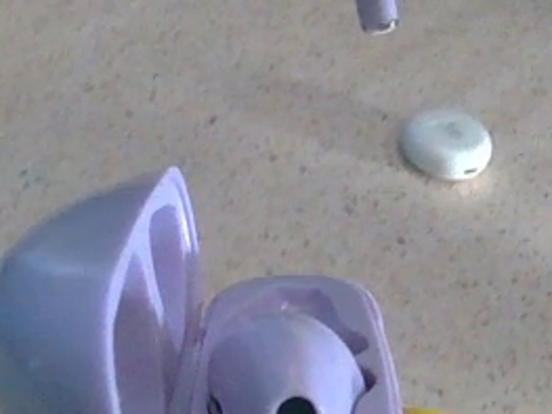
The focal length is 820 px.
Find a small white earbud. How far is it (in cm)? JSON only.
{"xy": [284, 379], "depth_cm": 6.5}
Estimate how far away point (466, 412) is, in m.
0.34
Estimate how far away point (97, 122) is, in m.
0.45
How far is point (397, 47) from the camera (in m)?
0.55
